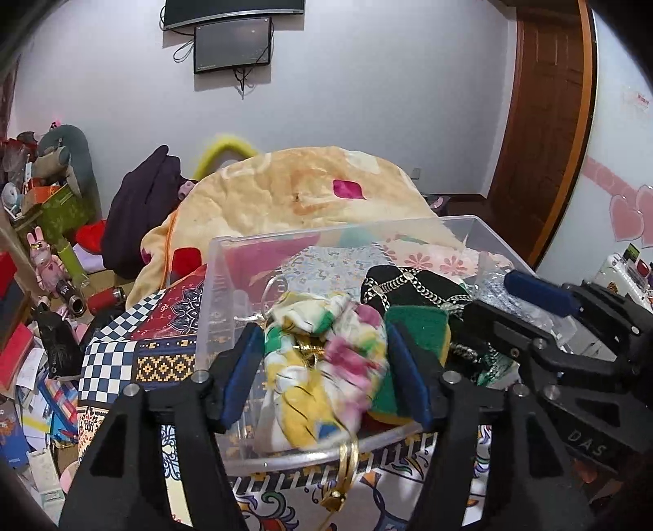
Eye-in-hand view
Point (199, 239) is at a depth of 0.504 m.
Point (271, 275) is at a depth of 0.210 m.
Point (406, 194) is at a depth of 0.710 m.
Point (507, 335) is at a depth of 0.101 m.
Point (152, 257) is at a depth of 0.454 m.
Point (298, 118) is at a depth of 1.257 m.
